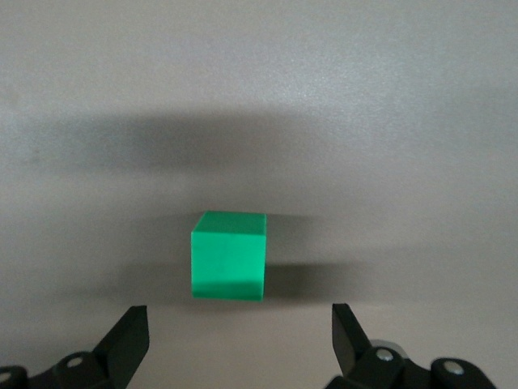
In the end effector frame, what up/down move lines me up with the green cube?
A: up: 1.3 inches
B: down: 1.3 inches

A

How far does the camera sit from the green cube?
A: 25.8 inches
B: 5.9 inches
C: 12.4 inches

B

